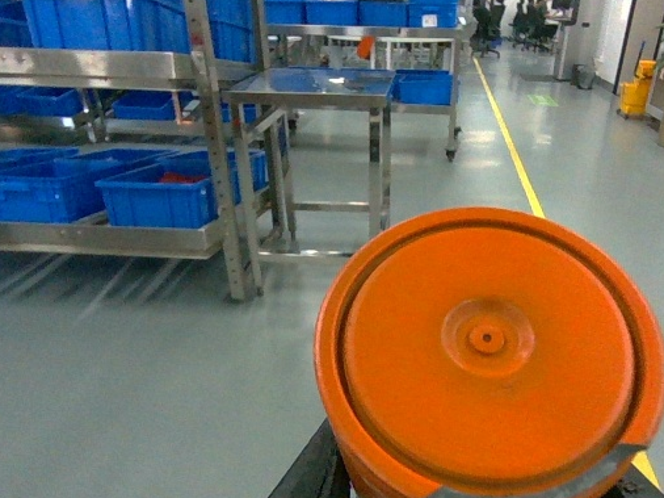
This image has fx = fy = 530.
> Planning a pinch grasp: is the orange cap narrower than the 0.021 meters finger gap? Write 1 for yes and 0 for no.
0
